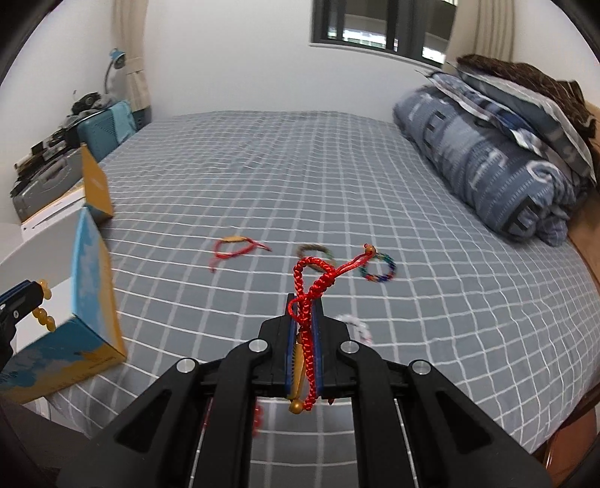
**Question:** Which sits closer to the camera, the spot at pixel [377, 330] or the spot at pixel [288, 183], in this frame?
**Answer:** the spot at pixel [377, 330]

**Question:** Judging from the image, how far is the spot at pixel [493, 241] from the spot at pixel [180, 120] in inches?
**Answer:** 55.9 in

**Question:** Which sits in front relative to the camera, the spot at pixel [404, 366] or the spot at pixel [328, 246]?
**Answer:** the spot at pixel [404, 366]

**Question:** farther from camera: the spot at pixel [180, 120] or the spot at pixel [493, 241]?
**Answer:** the spot at pixel [180, 120]

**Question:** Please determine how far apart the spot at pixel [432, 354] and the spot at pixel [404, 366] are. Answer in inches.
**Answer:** 9.4 in

